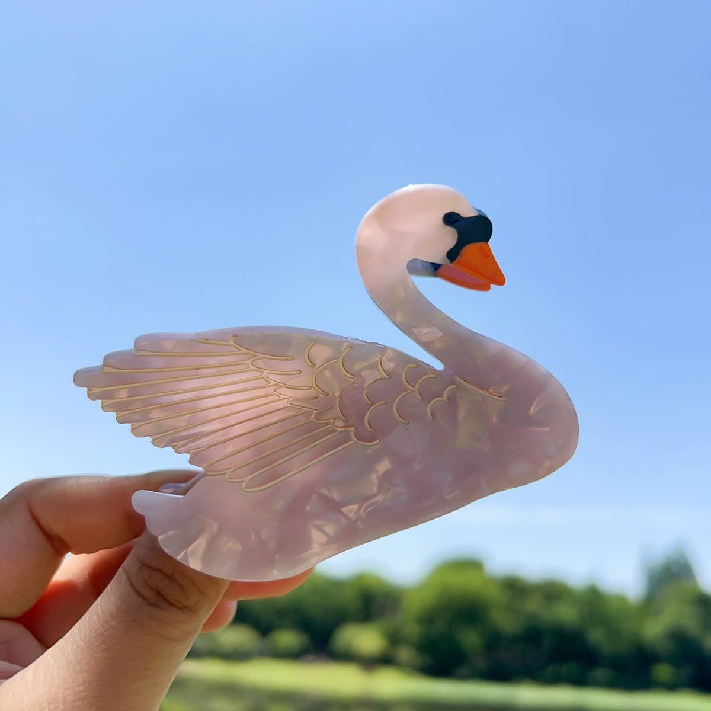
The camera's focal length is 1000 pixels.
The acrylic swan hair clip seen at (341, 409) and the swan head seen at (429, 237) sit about four centimetres from each other.
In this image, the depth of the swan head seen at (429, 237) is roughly twenty-one centimetres.
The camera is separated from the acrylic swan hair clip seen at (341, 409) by twenty centimetres.
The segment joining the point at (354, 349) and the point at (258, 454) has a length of three centimetres.
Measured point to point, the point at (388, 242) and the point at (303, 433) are four centimetres apart.
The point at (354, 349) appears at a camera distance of twenty centimetres.
